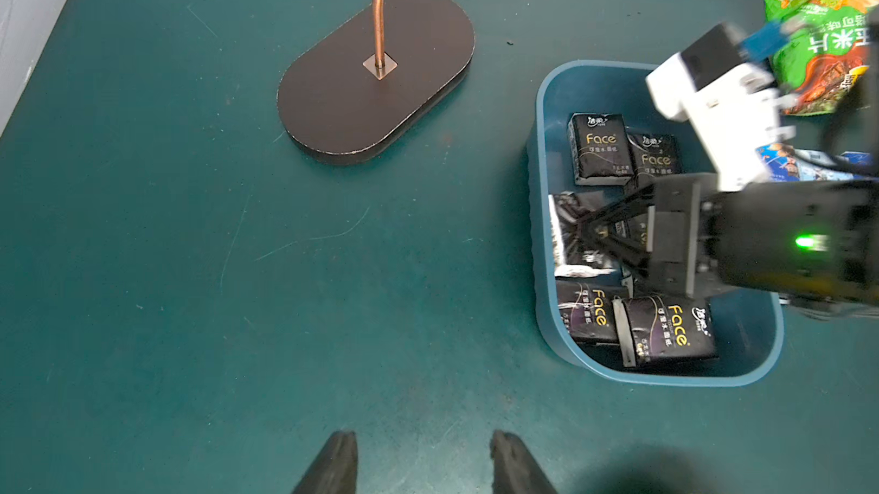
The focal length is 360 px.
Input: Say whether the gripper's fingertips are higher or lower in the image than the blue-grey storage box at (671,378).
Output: Lower.
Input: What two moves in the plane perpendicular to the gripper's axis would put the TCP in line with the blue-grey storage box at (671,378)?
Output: 6.2 in right, then 3.4 in down.
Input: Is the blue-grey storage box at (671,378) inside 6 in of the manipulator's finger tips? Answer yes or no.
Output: No.
